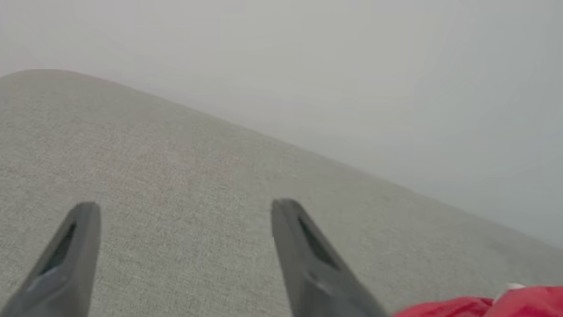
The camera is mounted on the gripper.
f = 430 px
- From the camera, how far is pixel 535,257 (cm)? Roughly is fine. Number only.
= 41
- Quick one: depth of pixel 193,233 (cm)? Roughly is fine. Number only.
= 29
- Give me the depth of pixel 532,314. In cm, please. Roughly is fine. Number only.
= 27
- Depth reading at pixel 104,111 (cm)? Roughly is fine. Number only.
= 37
